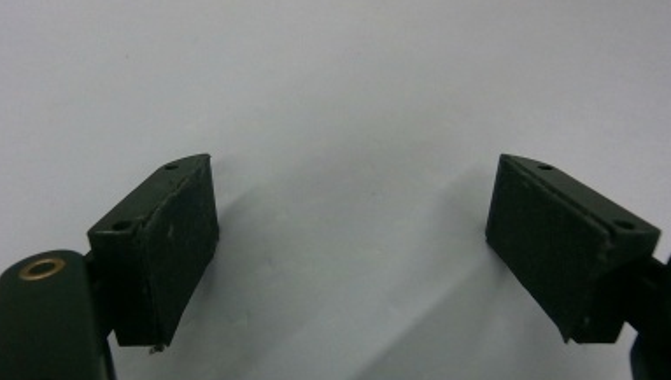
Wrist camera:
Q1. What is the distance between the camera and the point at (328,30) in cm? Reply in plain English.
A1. Estimated at 13.4 cm.

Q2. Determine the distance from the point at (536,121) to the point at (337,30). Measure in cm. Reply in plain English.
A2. Looks like 7.3 cm.

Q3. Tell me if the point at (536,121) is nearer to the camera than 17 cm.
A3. yes

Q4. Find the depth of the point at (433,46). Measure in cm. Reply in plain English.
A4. Close to 13.3 cm.

